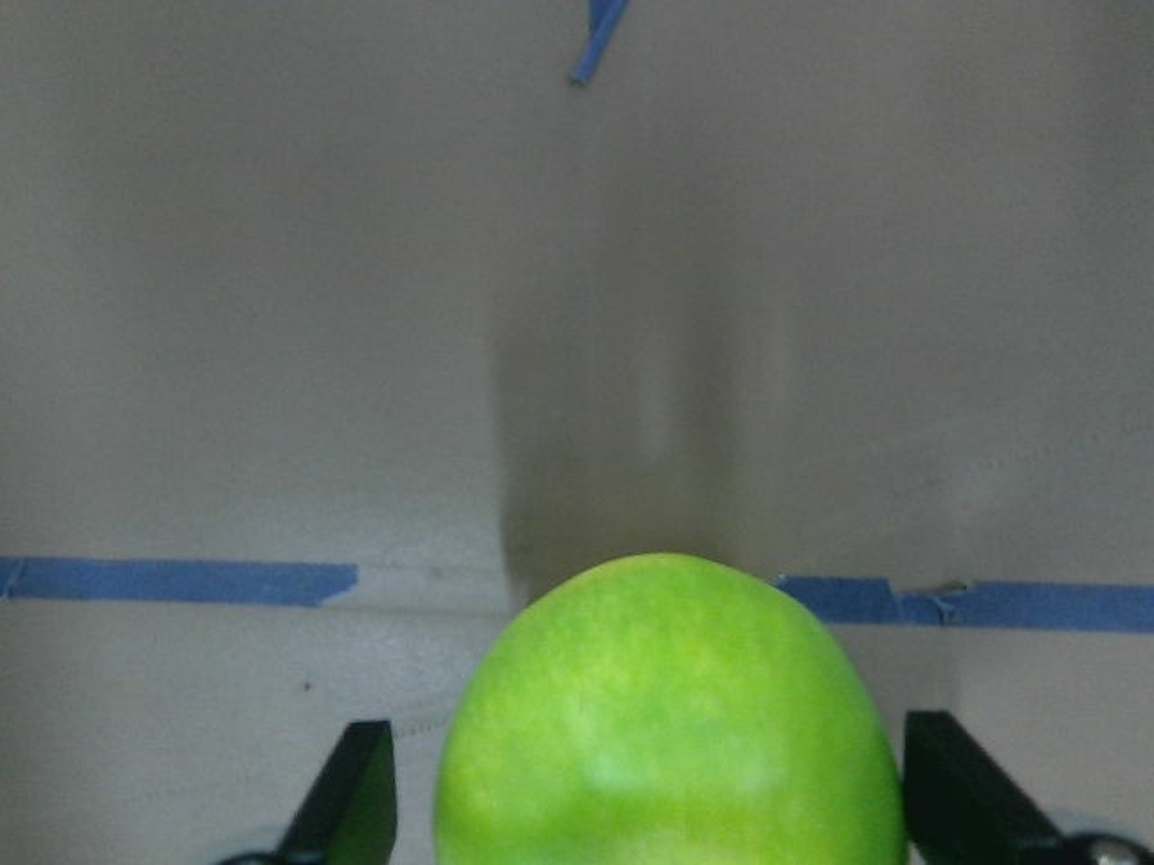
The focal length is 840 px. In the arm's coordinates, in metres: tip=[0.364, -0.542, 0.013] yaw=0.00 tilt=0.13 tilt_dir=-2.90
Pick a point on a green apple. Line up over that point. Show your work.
Green apple: at (668, 712)
Going straight down, the gripper lands at: (642, 734)
Error right in the picture ≈ 0.006 m
Error up in the picture ≈ 0.018 m
Picture right, in the arm's axes = (cos(yaw), sin(yaw)) = (cos(0.00), sin(0.00)) = (1.000, 0.000)
Picture up, in the arm's axes = (-sin(yaw), cos(yaw)) = (0.000, 1.000)
Move = error right × picture right + error up × picture up = 0.006 × (1.000, 0.000) + 0.018 × (0.000, 1.000) = (0.006, 0.018) m
New position = tip + move = (0.364, -0.542) + (0.006, 0.018) = (0.370, -0.524) m
Length of the move = √(0.006² + 0.018²) = 0.019 m
Lined up already (within 0.02 m)? 0.019 < 0.02, so yes
